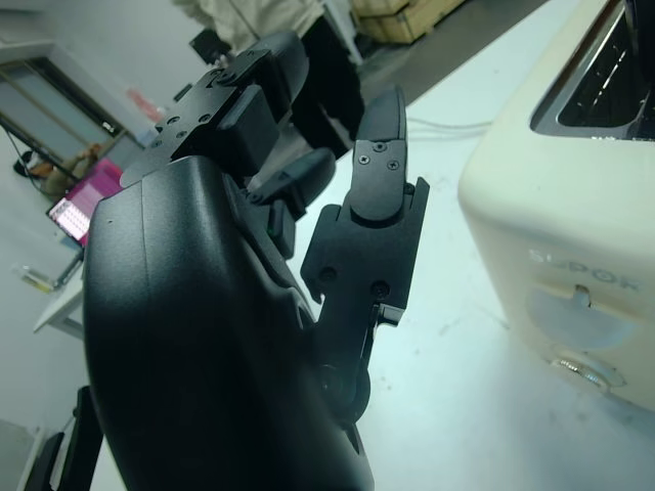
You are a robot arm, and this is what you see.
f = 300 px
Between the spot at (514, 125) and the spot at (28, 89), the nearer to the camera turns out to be the spot at (514, 125).
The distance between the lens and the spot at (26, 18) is 2.622 meters.
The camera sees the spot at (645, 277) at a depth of 0.089 meters.
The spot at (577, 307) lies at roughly 0.121 meters from the camera.
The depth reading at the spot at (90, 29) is 2.777 meters.
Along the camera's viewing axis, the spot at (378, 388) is 0.248 meters out.
